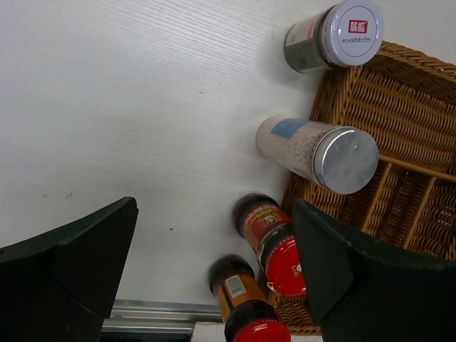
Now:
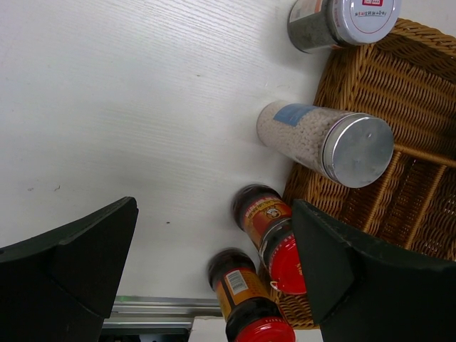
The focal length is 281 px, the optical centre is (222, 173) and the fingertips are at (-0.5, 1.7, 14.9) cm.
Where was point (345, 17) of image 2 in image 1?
[333, 43]
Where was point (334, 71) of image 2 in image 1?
[328, 89]
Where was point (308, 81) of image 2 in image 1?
[303, 98]
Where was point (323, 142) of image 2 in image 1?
[314, 152]
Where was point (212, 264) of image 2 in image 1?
[213, 270]
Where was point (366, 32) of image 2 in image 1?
[353, 56]
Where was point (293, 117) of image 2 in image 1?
[288, 130]
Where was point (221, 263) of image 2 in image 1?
[222, 268]
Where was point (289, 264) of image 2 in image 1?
[285, 267]
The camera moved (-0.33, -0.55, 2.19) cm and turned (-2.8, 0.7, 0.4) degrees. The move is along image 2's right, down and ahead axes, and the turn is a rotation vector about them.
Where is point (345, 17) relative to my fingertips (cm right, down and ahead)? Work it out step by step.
Same point in image 1: (333, 43)
Lens distortion: small
Corrected for the turn = (333, 43) rotated by (2.8, -0.7, -0.4) degrees = (331, 26)
Disparity in x = 331 - 345 = -14 px
Pixels from centre = 331 - 222 = 109 px
Depth = (focal length * move right - pixels from centre * move ahead) / disparity = (281 * (-0.33) - 109 * 2.19) / (-14) = (-92.73 - 238.71) / (-14) = -331.44 / (-14) = 23.7 cm
Right of the camera ~ 10.5 cm
Down from the camera ~ -13.4 cm
From the fingertips = (right, down, depth) - fingertips = (10.5, -13.4, 23.7) - (-0.5, 1.7, 14.9) = (11.0, -15.1, 8.8) cm
If I closed now, would that point be between the fingertips? no
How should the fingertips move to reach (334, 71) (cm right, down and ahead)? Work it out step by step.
Same point in image 1: (328, 89)
Lens distortion: small
Corrected for the turn = (328, 89) rotated by (2.8, -0.7, -0.4) degrees = (325, 73)
Disparity in x = 325 - 334 = -9 px, too small to triangulate
Estimated depth ~ 32.3 cm
Right of the camera ~ 13.0 cm
Down from the camera ~ -11.9 cm
From the fingertips = (right, down, depth) - fingertips = (13.0, -11.9, 32.3) - (-0.5, 1.7, 14.9) = (13.5, -13.6, 17.4) cm
If I closed now, would that point be between the fingertips? no
